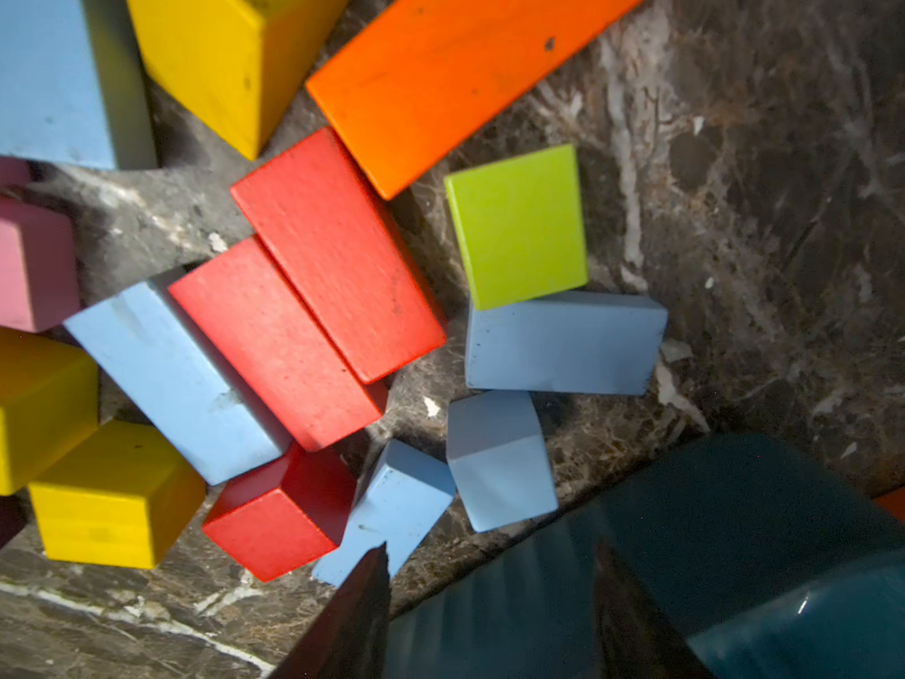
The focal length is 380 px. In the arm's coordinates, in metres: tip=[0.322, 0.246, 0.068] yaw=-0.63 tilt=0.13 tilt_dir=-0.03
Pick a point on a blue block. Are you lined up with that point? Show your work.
Blue block: at (574, 343)
Spot straight below the gripper: (477, 489)
Offset right in the picture ≈ 0.031 m
Offset up in the picture ≈ 0.040 m
Picture right, in the arm's axes = (cos(yaw), sin(yaw)) = (cos(-0.63), sin(-0.63)) = (0.808, -0.589)
Picture up, in the arm's axes = (-sin(yaw), cos(yaw)) = (0.589, 0.808)
Move = offset right · picture right + offset up · picture up = 0.031 · (0.808, -0.589) + 0.040 · (0.589, 0.808) = (0.049, 0.014) m
Target = tip + move = (0.322, 0.246) + (0.049, 0.014) = (0.371, 0.260) m
Length of the move = √(0.049² + 0.014²) = 0.051 m
Lined up (within 0.02 m)? 0.051 ≥ 0.02, so no
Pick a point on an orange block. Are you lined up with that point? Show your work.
Orange block: at (445, 60)
Spot straight below the gripper: (477, 489)
Offset right in the picture ≈ -0.006 m
Offset up in the picture ≈ 0.107 m
Picture right, in the arm's axes = (cos(yaw), sin(yaw)) = (cos(-0.63), sin(-0.63)) = (0.808, -0.589)
Picture up, in the arm's axes = (-sin(yaw), cos(yaw)) = (0.589, 0.808)
Move = offset right · picture right + offset up · picture up = -0.006 · (0.808, -0.589) + 0.107 · (0.589, 0.808) = (0.058, 0.090) m
Target = tip + move = (0.322, 0.246) + (0.058, 0.090) = (0.380, 0.336) m
Length of the move = √(0.058² + 0.090²) = 0.107 m
Lined up (within 0.02 m)? 0.107 ≥ 0.02, so no
